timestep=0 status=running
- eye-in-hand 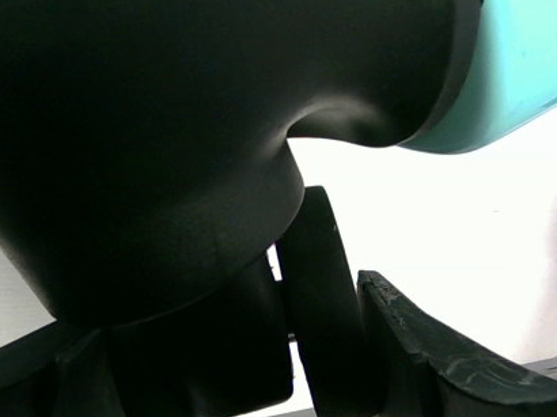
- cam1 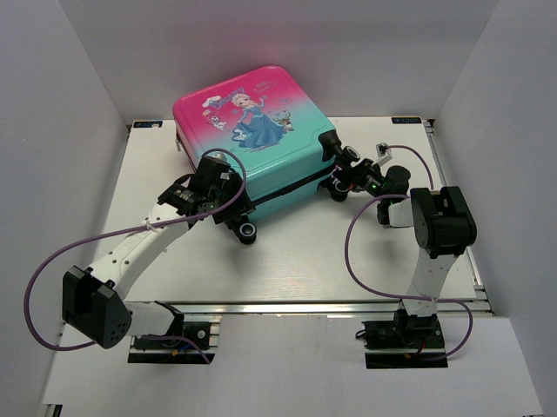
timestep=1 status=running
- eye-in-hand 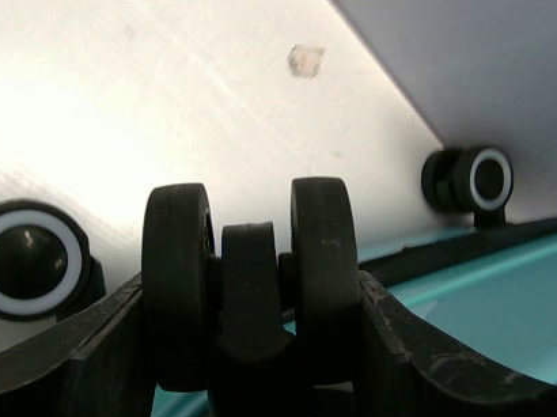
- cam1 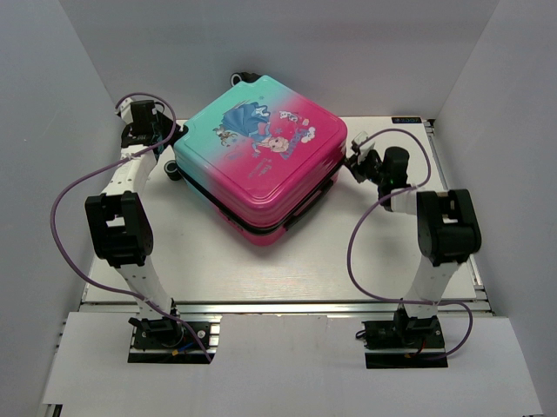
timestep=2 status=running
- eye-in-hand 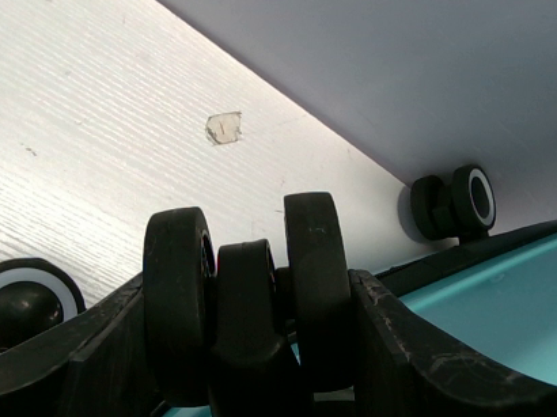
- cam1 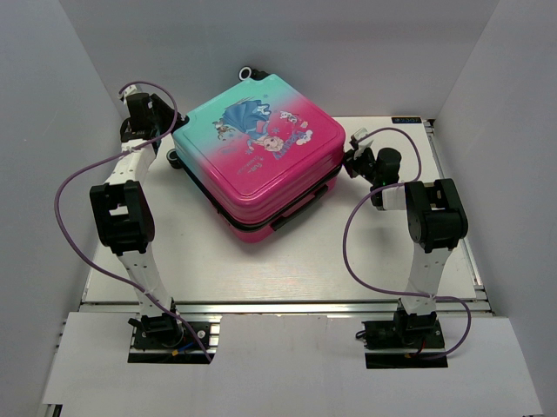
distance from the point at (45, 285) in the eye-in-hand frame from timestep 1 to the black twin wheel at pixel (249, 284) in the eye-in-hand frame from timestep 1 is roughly 7.0 inches
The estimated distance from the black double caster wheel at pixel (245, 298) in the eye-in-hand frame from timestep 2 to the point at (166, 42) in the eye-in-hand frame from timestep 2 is 10.3 inches.
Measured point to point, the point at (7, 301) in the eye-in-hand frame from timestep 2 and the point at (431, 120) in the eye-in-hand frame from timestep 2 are 11.2 inches apart.
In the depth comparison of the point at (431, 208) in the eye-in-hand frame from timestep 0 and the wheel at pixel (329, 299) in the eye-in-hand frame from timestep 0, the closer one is the wheel at pixel (329, 299) in the eye-in-hand frame from timestep 0.
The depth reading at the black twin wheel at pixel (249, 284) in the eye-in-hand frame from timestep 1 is 5.0 inches.
